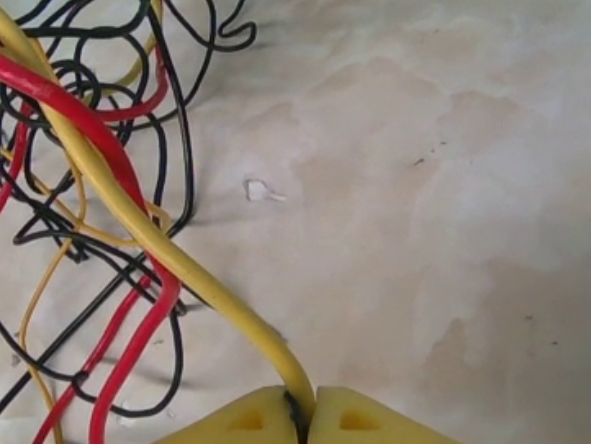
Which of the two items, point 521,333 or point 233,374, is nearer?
point 521,333

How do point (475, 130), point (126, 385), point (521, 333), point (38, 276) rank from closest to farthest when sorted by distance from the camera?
point (521, 333) → point (475, 130) → point (126, 385) → point (38, 276)

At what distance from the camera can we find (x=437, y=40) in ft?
0.62

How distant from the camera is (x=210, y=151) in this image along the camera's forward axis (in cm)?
21.5

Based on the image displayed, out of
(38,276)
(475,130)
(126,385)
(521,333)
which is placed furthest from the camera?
(38,276)

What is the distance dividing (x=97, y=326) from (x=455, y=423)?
0.12m

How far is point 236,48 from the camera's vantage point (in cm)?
22.3

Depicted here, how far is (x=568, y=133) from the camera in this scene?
0.16 m

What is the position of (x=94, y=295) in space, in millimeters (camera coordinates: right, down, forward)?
(-67, 24, 218)

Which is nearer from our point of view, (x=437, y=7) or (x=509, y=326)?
(x=509, y=326)

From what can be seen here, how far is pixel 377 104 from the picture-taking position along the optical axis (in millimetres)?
192

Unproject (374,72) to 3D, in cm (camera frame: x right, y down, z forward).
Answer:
(2.4, -4.6, 19.5)

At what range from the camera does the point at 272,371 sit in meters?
0.18

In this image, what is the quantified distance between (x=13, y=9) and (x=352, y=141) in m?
0.20

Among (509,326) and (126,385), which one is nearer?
(509,326)

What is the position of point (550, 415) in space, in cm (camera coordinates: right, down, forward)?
(5.7, 4.3, 14.5)

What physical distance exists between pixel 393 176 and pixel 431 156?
0.47 inches

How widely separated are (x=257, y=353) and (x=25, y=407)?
8.8 cm

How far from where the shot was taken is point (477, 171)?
0.560 feet

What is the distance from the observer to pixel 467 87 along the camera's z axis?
0.18m

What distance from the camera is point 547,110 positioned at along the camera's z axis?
16.7 centimetres

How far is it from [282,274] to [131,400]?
6.0 cm

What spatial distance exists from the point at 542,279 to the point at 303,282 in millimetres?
64
